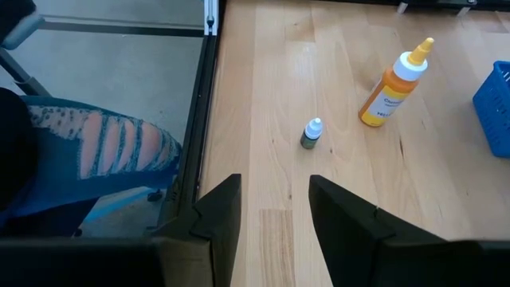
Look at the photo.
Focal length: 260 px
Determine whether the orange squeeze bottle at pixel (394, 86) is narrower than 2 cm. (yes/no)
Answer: No
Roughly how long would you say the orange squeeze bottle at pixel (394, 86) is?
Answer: 11.6 cm
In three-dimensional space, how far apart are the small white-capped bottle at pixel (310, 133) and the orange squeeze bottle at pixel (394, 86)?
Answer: 9.8 cm
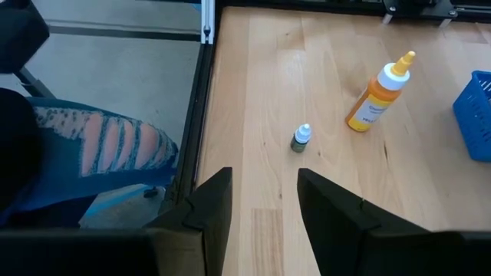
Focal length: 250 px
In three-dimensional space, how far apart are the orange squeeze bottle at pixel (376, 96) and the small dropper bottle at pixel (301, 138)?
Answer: 9.4 cm
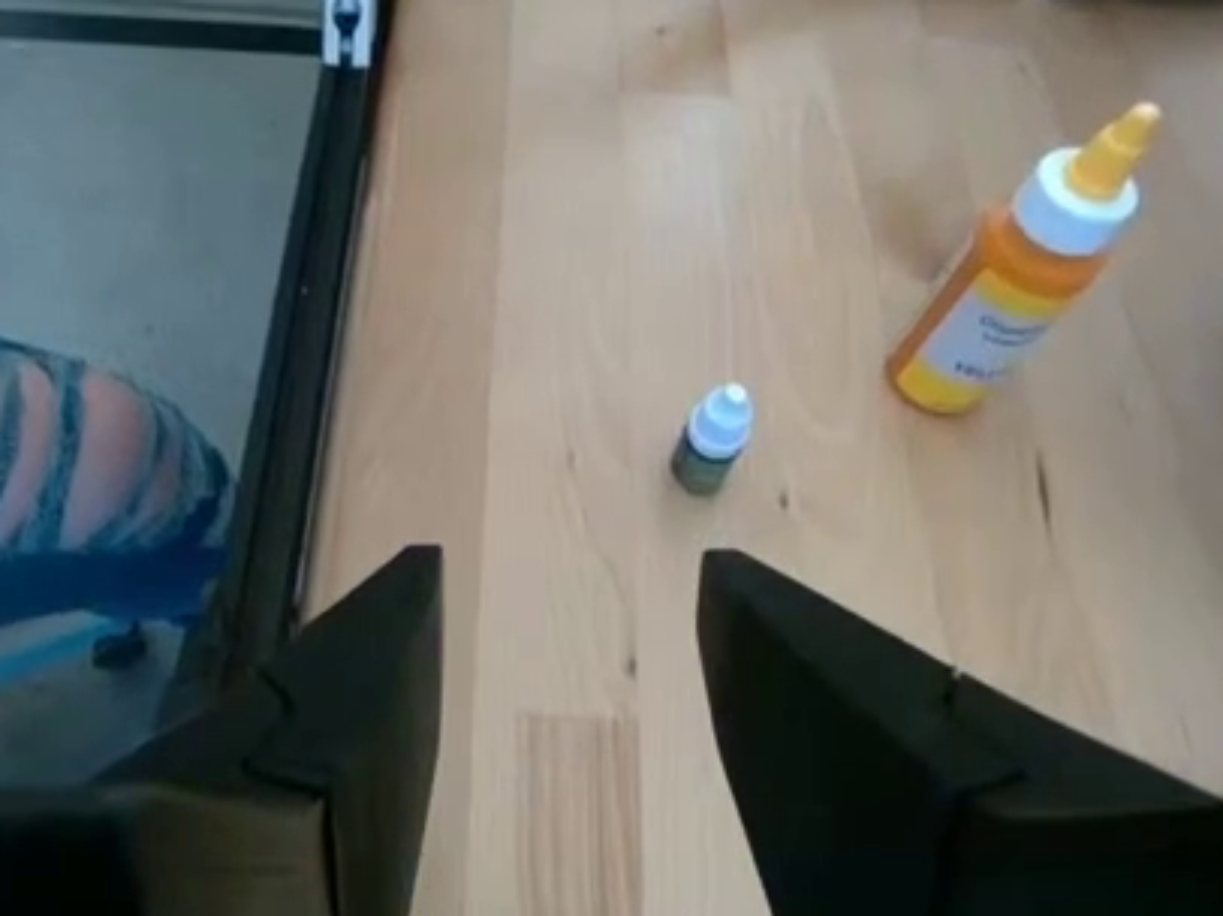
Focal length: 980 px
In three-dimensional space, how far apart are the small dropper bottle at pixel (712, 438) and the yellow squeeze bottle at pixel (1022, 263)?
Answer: 9.9 cm
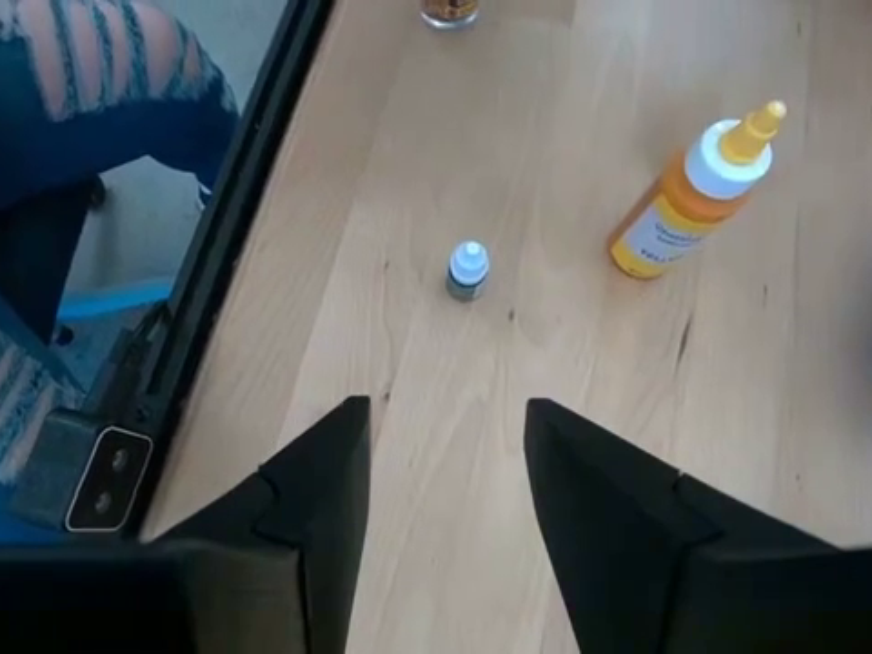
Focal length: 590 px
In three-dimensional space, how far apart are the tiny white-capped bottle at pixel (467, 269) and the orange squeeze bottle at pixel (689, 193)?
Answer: 9.6 cm
